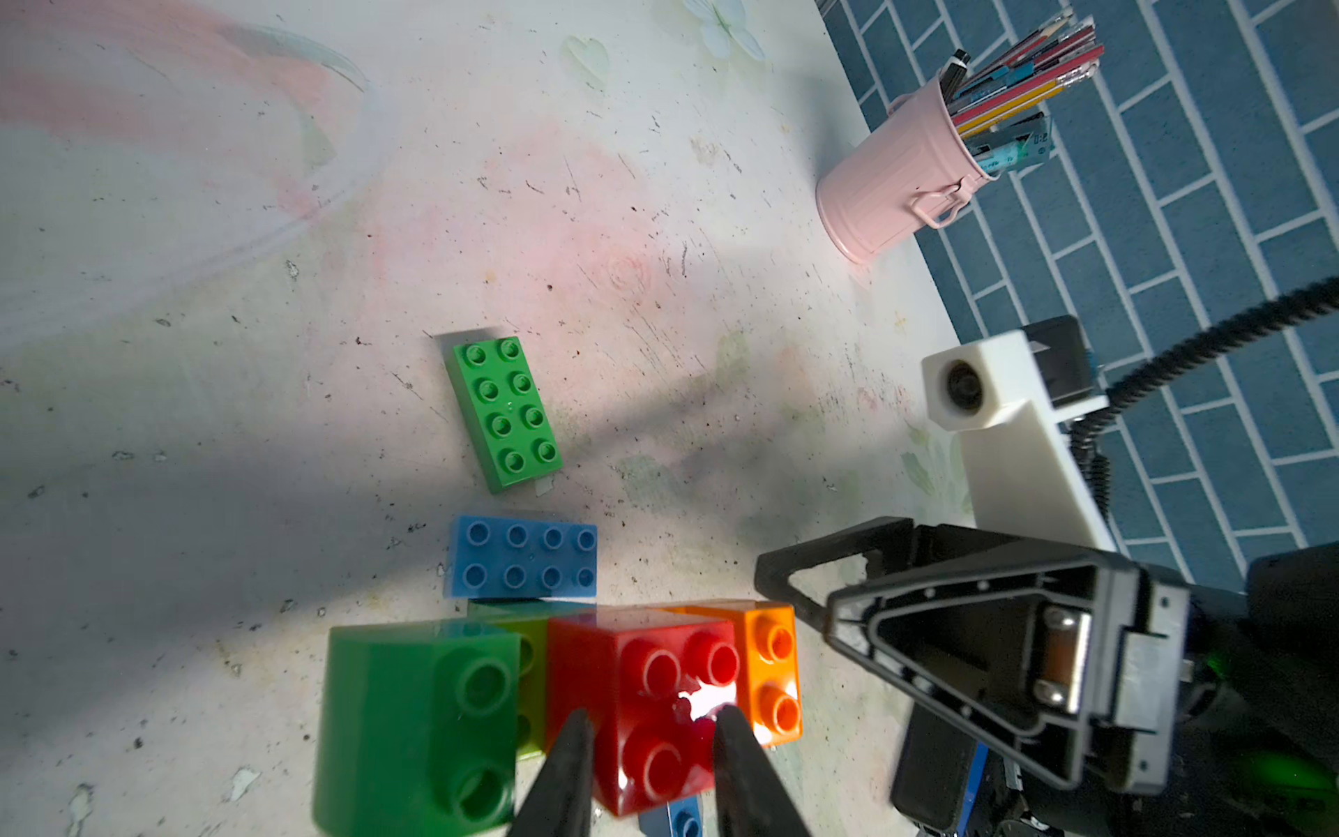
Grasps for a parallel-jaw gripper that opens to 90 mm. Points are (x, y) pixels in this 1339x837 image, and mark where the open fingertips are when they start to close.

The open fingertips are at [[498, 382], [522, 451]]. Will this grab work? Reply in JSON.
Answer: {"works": false, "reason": "too_narrow"}

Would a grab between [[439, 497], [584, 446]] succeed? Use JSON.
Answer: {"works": true}

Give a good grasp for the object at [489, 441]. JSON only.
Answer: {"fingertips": [[444, 432], [550, 405]]}

